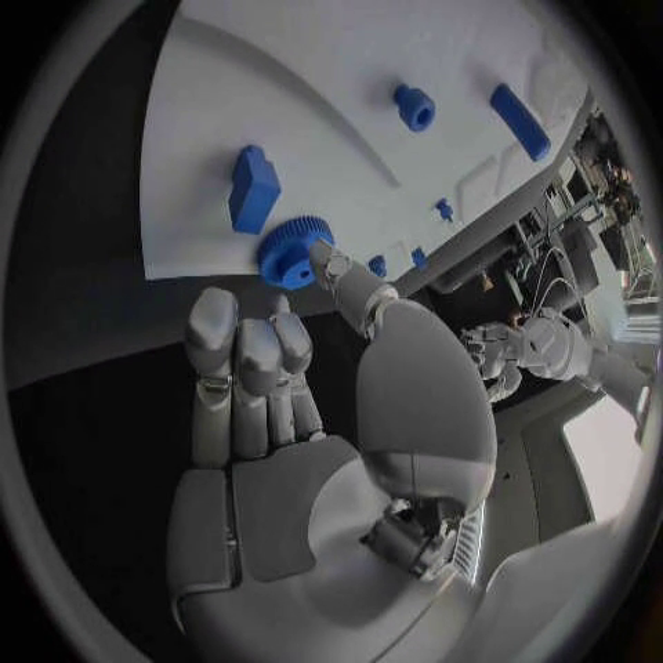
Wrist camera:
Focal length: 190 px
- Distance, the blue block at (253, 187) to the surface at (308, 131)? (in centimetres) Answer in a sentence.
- The straight-line distance between the blue block at (253, 187) and the surface at (308, 131) is 3.9 centimetres.
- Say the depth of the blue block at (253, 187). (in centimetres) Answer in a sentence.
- The blue block at (253, 187) lies at roughly 5.3 centimetres from the camera.
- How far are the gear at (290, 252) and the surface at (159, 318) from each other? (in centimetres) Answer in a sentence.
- The actual distance between the gear at (290, 252) and the surface at (159, 318) is close to 13.1 centimetres.
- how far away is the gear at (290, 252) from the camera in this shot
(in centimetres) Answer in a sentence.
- The gear at (290, 252) lies at roughly 11.8 centimetres from the camera.
